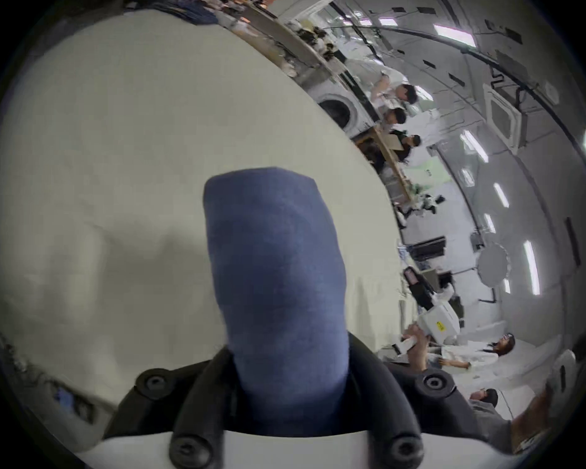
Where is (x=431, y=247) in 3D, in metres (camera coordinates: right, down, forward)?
(4.467, 0.409, 4.613)

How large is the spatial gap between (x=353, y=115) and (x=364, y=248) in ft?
4.217

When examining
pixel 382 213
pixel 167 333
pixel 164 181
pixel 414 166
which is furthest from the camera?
pixel 414 166

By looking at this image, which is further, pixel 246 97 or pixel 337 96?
pixel 337 96

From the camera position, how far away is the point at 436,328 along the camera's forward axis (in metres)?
0.296

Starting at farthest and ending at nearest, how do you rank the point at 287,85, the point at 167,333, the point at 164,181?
the point at 287,85
the point at 164,181
the point at 167,333

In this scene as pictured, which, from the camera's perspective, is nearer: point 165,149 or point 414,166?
point 165,149

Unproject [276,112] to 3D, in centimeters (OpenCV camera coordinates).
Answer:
(-4.5, -33.1, 40.7)

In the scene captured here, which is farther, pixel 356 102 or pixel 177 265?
pixel 356 102

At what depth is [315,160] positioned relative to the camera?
480 mm

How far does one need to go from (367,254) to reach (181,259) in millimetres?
548

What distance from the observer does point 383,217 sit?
94.0 cm

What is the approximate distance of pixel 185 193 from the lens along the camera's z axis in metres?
0.183

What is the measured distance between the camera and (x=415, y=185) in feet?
13.633

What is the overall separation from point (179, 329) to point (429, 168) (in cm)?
618.3

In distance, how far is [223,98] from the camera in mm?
269

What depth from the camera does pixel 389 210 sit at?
3.940 ft

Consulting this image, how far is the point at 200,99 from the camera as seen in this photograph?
225 millimetres

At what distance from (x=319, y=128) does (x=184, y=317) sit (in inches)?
28.49

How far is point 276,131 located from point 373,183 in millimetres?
897

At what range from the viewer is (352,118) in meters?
1.265

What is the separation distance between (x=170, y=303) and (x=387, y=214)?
1.215 meters

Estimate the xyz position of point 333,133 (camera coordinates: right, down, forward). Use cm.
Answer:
(19.0, -47.7, 74.0)
